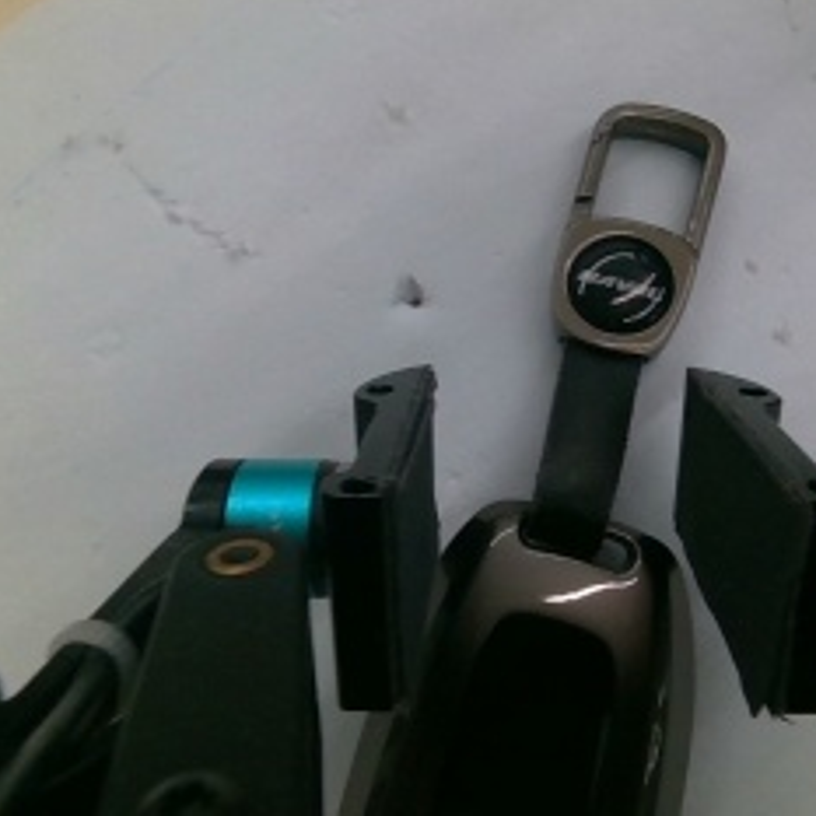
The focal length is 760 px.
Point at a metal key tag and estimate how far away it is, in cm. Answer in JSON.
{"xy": [628, 264], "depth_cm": 11.3}
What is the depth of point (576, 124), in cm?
12.8
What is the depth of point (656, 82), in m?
0.128
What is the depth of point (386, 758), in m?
0.094
